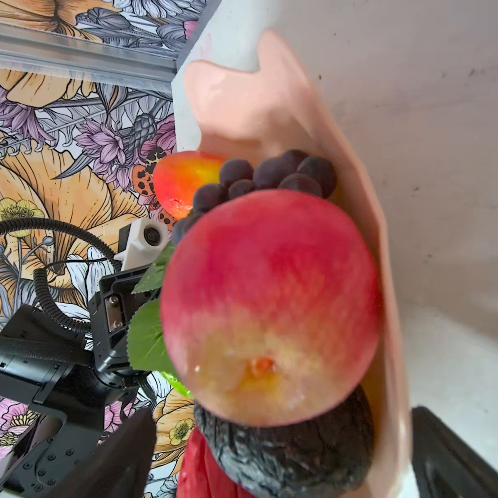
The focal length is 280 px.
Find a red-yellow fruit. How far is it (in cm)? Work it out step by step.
Pixel: (185, 170)
Edges: (160, 202), (205, 153)
Size in pixels = sqrt((205 - 160)^2 + (202 - 153)^2) = 67 px
True size: about 4.3 cm
Distance from the camera = focal length * true size / size in pixels = 280 * 4.3 / 67 = 18.0 cm
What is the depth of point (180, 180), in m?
0.176
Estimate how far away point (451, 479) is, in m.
0.069
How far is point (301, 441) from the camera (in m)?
0.091
